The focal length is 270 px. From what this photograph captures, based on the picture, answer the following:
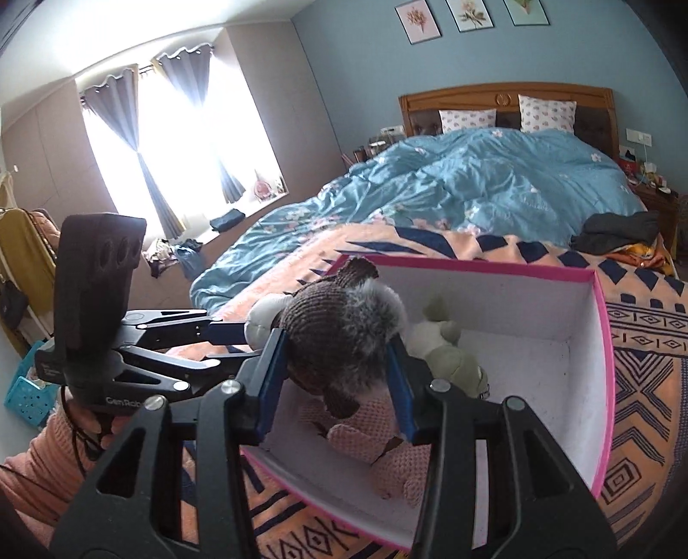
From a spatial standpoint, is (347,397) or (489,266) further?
(489,266)

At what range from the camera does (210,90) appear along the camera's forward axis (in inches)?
71.79

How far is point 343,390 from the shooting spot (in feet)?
0.323

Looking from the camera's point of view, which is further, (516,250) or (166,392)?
(516,250)

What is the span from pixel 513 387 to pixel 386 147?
2.292 meters

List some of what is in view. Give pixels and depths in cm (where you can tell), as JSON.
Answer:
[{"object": "window", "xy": [171, 142]}, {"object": "wooden headboard", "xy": [503, 97], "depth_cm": 123.3}, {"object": "big bed", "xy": [473, 181], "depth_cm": 82.4}]

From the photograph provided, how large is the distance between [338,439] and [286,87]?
2.719 m

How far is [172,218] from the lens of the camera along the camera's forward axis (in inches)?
75.18

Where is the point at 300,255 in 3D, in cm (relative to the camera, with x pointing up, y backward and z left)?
(3.3, -60.1, 7.5)

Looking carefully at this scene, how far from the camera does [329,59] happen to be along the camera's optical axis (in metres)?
2.012

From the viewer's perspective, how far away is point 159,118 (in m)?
1.627

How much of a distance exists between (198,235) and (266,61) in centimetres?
178.6

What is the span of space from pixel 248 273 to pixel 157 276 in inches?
52.61

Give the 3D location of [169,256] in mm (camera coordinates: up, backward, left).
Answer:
(104, -1792, 1286)

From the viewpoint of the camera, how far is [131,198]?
1609 mm

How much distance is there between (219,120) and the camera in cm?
196.7

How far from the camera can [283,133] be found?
2196 millimetres

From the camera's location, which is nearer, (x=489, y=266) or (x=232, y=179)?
(x=489, y=266)
